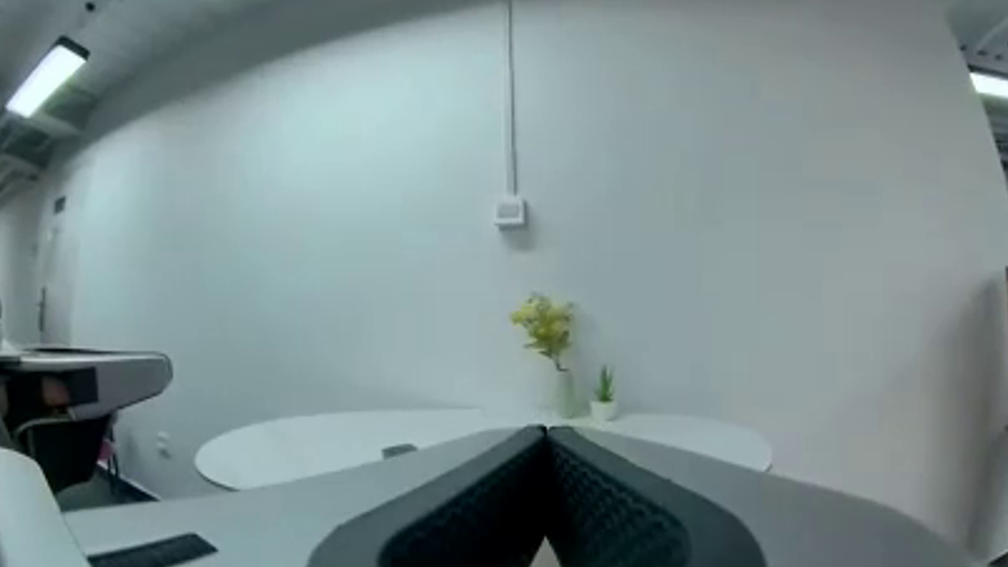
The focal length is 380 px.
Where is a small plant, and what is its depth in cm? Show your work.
Pixel: (547, 322)
Edge pixels: (513, 320), (570, 339)
Size in the image = √((570 - 513)² + (339 - 320)²) = 60 px
Physical size ≈ 15.8 cm
Distance = focal length × physical size / size in the image = 380 × 15.8 / 60 = 100.1 cm
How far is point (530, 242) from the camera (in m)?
1.143
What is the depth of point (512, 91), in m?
1.256
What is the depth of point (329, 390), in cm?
113.7
